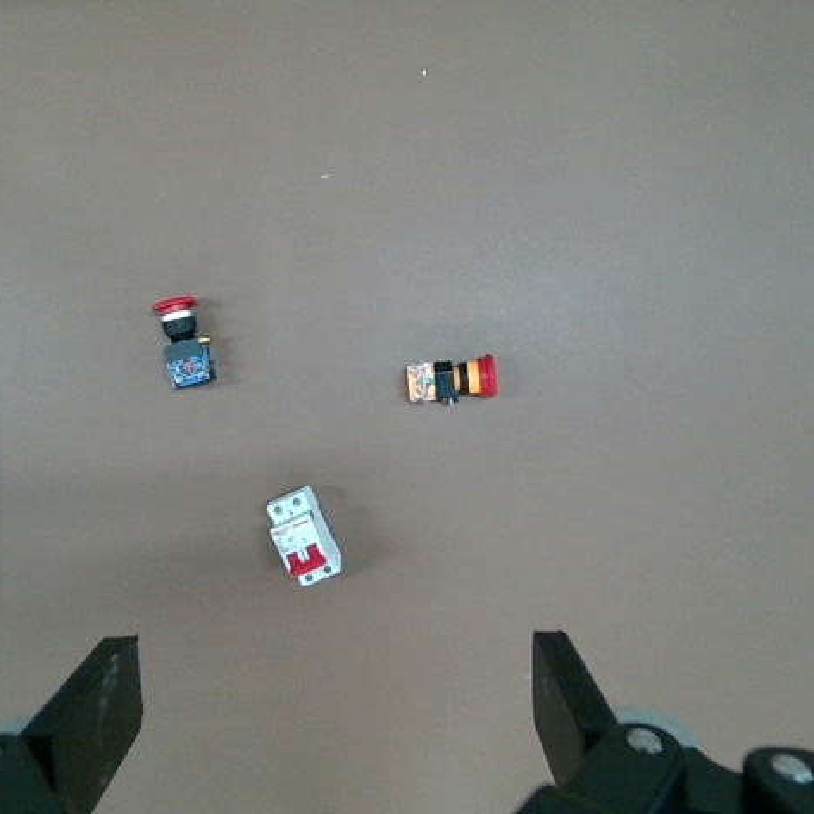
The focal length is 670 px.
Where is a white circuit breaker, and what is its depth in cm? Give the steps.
Pixel: (309, 551)
Edges: (284, 495), (321, 579)
Span in the image = sqrt((321 - 284)^2 + (579 - 495)^2) = 92 px
True span: about 7.7 cm
Depth = focal length * true span / span in the image = 670 * 7.7 / 92 = 56.1 cm
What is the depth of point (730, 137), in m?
0.591
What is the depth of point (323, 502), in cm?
61.4
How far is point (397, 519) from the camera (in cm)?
61.3
